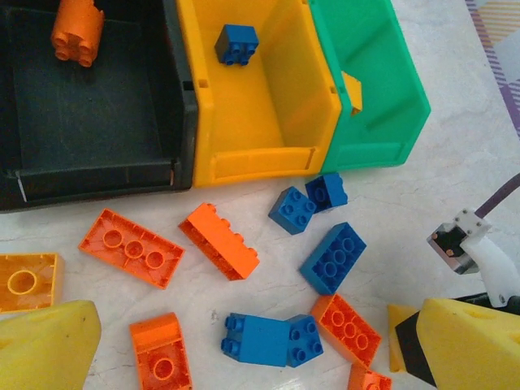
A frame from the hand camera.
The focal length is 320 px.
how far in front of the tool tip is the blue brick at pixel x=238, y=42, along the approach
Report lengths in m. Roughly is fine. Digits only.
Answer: 0.26
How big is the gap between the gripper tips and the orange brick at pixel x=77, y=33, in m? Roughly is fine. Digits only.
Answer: 0.24
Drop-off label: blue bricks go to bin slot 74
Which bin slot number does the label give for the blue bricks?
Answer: The label gives bin slot 74 for the blue bricks.
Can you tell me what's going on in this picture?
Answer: Toy building bricks are scattered on a pale surface in front of a row of plastic bins, with yellow gripper fingers showing at the bottom edge.
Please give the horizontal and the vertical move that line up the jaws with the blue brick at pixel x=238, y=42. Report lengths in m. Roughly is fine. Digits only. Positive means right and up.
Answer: -0.02, 0.07
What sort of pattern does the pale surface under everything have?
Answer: It has a faint, marble-like pattern of soft grey veins.
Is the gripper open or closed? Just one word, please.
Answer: Open
